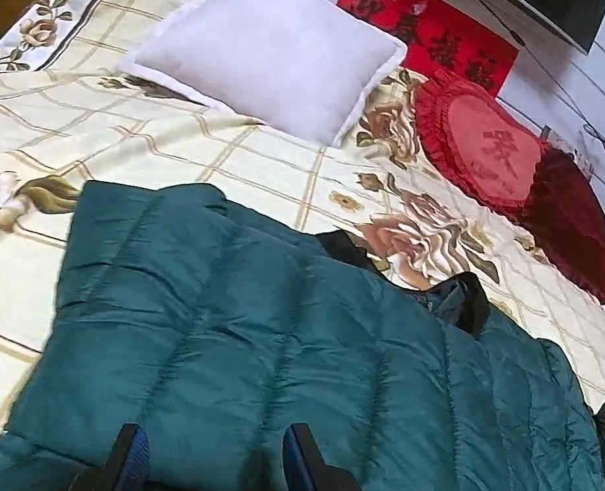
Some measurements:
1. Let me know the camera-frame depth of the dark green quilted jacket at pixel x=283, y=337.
19.3 centimeters
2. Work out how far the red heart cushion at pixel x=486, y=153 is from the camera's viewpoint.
94.6 centimeters
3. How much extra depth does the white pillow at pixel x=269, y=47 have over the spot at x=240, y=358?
46.3 centimeters
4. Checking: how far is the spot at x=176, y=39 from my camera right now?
60.2 centimeters
